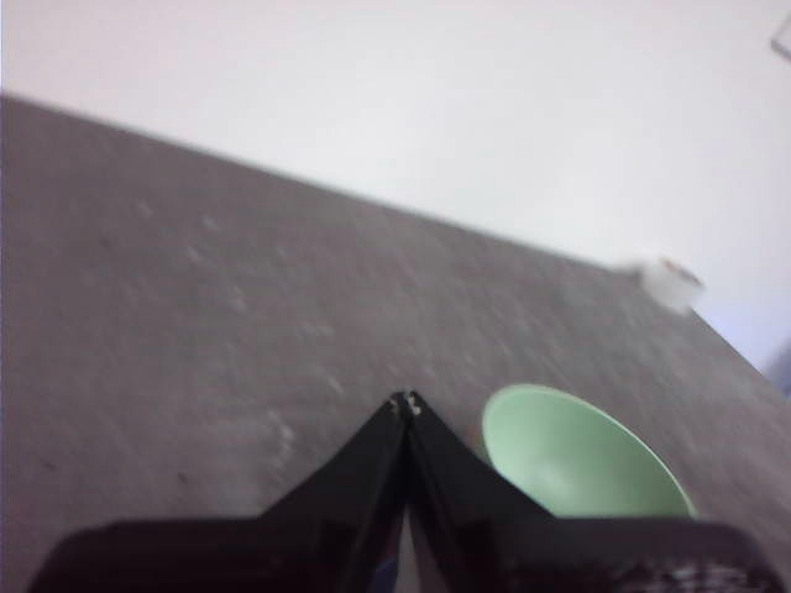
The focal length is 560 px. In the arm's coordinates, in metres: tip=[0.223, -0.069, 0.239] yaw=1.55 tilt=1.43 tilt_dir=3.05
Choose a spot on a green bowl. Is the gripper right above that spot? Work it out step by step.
Green bowl: at (579, 455)
Spot straight below the gripper: below the image
Gap right in the image: about 0.219 m
Gap up in the image: about 0.213 m
Image right, in the arm's axes = (cos(yaw), sin(yaw)) = (cos(1.55), sin(1.55)) = (0.021, 1.000)
Image up, in the arm's axes = (-sin(yaw), cos(yaw)) = (-1.000, 0.021)
Move = gap right * image right + gap up * image up = 0.219 * (0.021, 1.000) + 0.213 * (-1.000, 0.021) = (-0.208, 0.223) m
Target = tip + move = (0.223, -0.069) + (-0.208, 0.223) = (0.015, 0.154) m
Length of the move = sqrt((-0.208)^2 + 0.223^2) = 0.305 m
Lined up (within 0.02 m)? 0.305 >= 0.02, so no
